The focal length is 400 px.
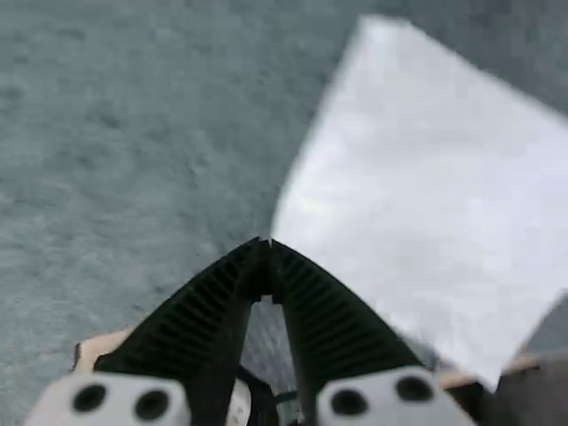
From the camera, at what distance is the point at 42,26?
7.89 inches

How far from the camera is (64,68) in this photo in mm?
206

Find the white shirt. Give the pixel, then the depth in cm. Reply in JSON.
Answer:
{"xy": [443, 196], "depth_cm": 22.5}

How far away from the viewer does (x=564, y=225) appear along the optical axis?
22.8 cm

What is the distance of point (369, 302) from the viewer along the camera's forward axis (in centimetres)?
24.4

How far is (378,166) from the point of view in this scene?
221mm

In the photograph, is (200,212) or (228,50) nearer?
(228,50)

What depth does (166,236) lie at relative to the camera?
9.24 inches

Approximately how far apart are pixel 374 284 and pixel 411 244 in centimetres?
3.2

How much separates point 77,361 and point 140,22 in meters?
0.208

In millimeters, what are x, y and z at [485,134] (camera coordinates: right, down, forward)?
(110, -39, 215)

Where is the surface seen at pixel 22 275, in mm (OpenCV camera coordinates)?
(-153, 41, 240)

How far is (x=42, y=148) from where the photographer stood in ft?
0.716

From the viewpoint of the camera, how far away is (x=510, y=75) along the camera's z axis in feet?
0.699

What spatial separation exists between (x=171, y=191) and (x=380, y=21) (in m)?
0.142

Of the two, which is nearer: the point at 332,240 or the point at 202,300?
the point at 202,300

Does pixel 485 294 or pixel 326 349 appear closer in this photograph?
pixel 326 349

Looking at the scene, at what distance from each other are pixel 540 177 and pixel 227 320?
202mm
